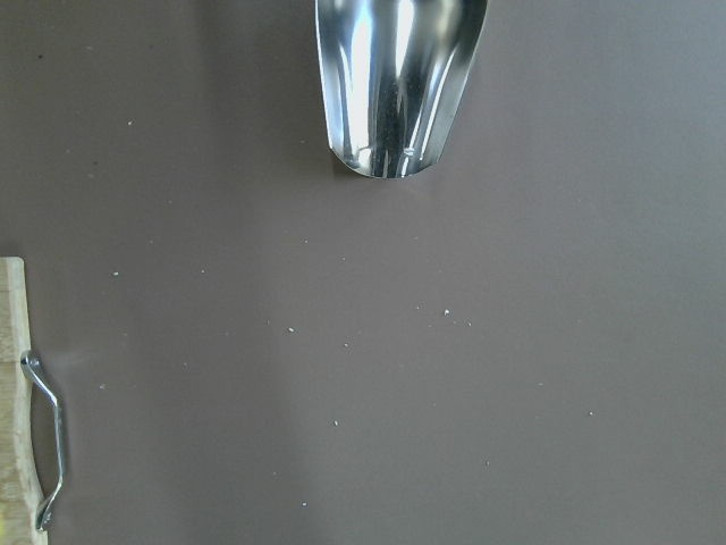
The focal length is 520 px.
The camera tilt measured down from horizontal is 85 degrees.
